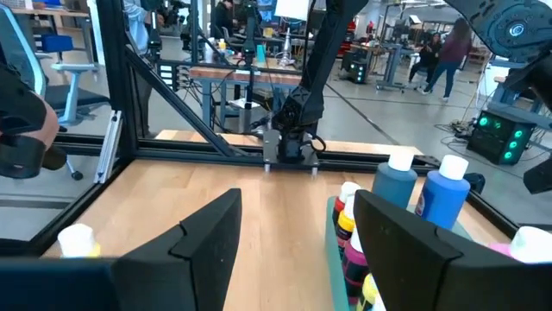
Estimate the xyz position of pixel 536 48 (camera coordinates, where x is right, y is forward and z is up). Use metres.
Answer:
(0.283, 0.300, 0.112)

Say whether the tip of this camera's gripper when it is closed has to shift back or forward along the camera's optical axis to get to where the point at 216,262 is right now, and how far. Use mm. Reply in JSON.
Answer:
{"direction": "back", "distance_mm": 35}

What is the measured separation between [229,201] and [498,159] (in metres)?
3.72

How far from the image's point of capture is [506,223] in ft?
1.60

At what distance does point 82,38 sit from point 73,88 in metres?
4.06

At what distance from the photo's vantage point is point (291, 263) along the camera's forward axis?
1.265 ft

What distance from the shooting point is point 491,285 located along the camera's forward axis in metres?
0.05

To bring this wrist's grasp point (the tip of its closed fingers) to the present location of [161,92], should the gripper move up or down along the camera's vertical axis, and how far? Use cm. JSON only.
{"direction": "up", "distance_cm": 14.0}

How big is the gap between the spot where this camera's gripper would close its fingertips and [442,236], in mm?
51

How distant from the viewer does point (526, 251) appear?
21.2cm

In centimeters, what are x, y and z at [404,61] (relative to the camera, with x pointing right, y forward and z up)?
(266.1, 572.7, 188.1)

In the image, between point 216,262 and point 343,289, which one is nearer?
point 216,262

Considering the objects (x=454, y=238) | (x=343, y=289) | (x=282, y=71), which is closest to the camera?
(x=454, y=238)

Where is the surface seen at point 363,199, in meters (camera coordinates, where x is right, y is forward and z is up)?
(0.031, 0.097, -0.016)

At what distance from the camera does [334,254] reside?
353mm

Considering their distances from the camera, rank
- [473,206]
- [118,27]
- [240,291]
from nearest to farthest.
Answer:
[240,291], [118,27], [473,206]

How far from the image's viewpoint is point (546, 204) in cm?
228.8

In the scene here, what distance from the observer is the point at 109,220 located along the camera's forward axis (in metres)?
0.43

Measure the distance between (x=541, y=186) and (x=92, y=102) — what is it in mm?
2386

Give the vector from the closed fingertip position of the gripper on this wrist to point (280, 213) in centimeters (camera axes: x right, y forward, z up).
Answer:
(0.0, 37.6, -8.6)

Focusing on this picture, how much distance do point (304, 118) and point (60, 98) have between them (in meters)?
2.15

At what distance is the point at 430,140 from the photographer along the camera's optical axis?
3415 millimetres

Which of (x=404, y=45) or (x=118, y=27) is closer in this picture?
(x=118, y=27)

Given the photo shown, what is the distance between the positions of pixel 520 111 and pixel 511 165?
0.60m

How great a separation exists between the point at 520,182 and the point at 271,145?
9.934 ft

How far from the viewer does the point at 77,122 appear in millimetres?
2005

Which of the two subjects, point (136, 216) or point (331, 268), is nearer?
point (331, 268)
